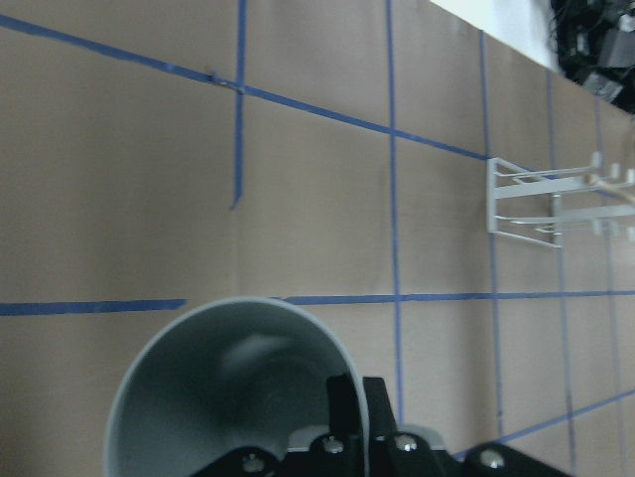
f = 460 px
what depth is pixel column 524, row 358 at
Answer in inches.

28.2

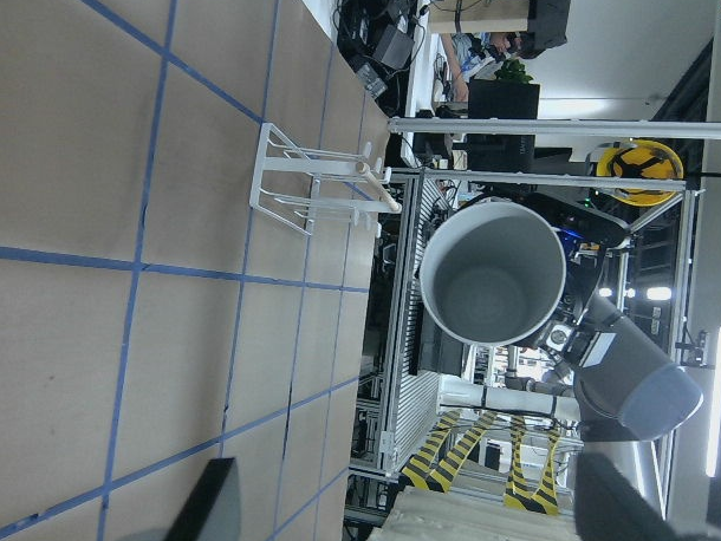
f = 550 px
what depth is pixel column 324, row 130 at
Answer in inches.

43.9

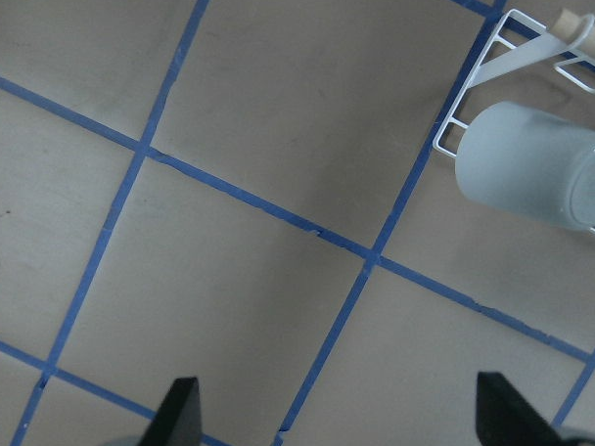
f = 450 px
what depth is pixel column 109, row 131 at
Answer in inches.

16.4

